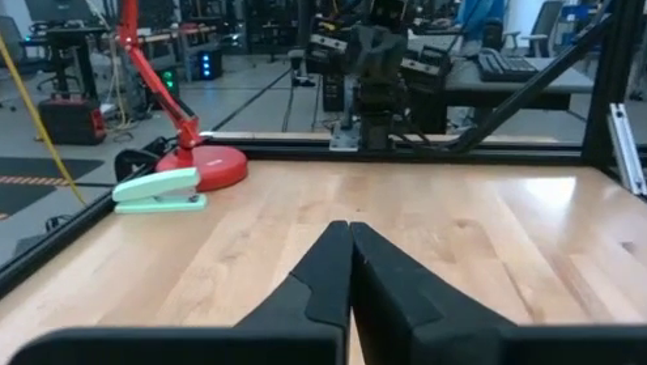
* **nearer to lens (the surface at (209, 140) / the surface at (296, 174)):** The surface at (296, 174)
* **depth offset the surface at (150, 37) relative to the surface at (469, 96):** 312 cm
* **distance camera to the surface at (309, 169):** 72 cm
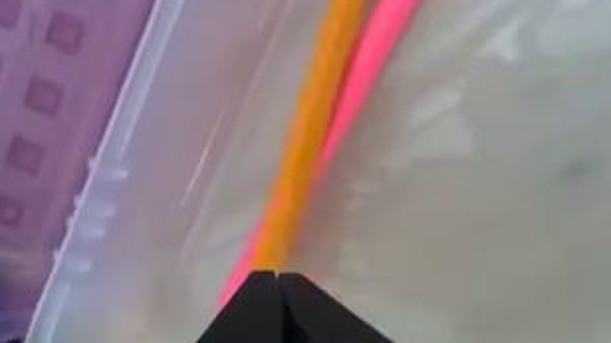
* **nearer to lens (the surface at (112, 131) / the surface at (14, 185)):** The surface at (112, 131)
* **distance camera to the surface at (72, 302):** 13 cm
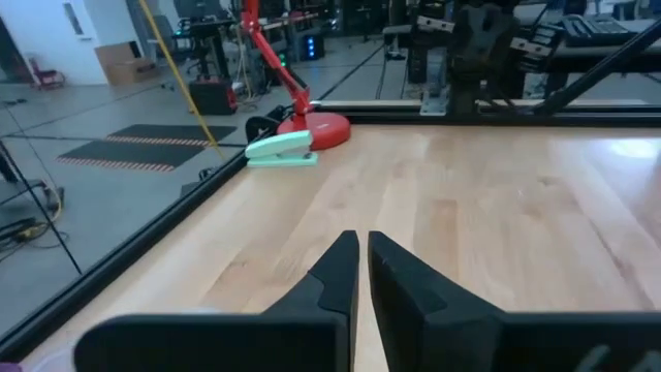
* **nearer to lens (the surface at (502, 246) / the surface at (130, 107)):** The surface at (502, 246)
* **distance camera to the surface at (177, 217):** 45 cm
